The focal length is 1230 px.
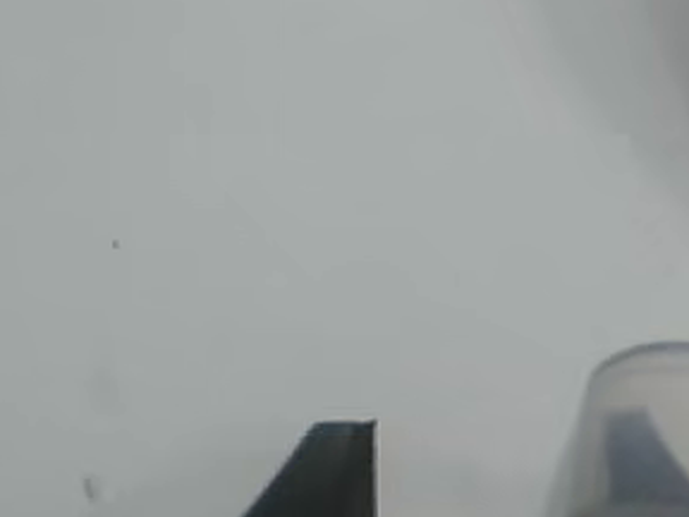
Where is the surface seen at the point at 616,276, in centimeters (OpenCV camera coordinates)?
(4.7, 0.3, 21.3)

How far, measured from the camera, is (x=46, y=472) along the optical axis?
0.20 m

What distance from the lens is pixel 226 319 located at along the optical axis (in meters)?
0.21

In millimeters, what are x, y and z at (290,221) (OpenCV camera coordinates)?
(-9, -7, 221)

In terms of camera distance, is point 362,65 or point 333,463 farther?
point 362,65

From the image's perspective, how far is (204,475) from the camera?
0.20m

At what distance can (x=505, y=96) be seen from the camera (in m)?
0.23

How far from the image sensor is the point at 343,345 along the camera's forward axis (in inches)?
8.24

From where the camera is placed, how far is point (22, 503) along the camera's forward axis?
0.650ft

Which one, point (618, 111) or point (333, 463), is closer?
point (333, 463)

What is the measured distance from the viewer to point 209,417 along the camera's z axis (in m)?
0.20

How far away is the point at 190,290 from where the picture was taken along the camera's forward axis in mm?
215

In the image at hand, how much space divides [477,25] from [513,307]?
6.1cm

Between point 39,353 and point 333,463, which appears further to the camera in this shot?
point 39,353

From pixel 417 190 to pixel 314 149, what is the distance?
21 millimetres

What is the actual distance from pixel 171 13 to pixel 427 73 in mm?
51

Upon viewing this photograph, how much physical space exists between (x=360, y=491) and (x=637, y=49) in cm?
15.3

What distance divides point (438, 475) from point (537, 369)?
2.5 centimetres

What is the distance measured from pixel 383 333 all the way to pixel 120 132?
0.06 meters

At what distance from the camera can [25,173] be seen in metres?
0.23

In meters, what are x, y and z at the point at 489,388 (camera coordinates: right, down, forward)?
(0.024, 0.022, 0.205)
